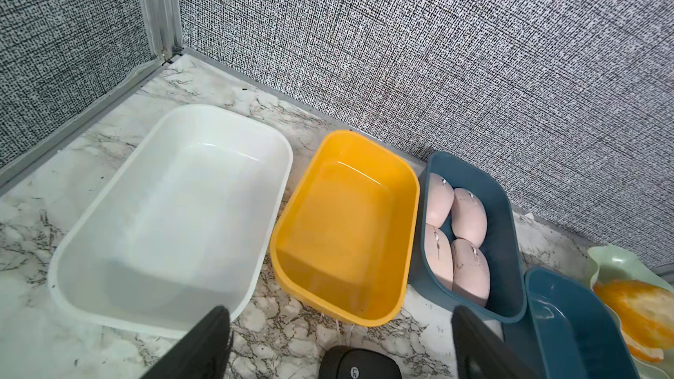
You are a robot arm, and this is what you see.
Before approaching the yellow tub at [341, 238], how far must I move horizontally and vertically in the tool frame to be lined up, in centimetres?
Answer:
0.9 centimeters right, then 16.2 centimeters down
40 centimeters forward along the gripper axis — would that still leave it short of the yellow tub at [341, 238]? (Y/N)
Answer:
N
